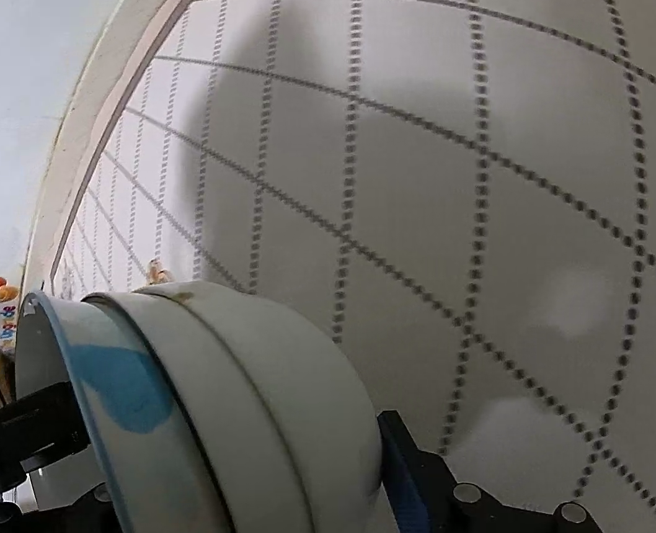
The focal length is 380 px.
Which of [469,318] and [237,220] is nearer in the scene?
[469,318]

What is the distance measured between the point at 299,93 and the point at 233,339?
5.32 inches

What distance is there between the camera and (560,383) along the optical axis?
0.10 m

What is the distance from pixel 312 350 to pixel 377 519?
0.10 metres

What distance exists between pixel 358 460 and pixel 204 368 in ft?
0.15

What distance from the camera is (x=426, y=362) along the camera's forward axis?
0.13 metres

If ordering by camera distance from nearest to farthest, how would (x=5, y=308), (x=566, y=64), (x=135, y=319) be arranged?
(x=135, y=319)
(x=566, y=64)
(x=5, y=308)

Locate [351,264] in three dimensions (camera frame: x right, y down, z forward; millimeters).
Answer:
(10, -1, 156)

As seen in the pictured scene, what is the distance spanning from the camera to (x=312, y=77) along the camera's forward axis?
0.17 m

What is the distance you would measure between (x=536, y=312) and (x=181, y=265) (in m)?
0.21

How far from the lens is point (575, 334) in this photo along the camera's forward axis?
0.329 ft

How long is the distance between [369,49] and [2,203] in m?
0.55

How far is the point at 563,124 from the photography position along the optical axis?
3.99 inches

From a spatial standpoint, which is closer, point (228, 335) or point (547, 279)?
point (228, 335)

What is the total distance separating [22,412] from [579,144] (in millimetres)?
185

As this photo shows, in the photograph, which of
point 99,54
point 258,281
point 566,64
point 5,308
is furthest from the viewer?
point 5,308

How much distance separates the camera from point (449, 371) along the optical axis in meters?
0.13

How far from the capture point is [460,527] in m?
0.07

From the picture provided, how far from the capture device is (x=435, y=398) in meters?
0.13

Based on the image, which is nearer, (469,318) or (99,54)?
(469,318)

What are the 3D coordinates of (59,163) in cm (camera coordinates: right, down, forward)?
(-34.1, -14.8, 40.0)

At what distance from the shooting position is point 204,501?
5.8cm

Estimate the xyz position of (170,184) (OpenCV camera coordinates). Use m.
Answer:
(-0.110, -0.061, 0.254)
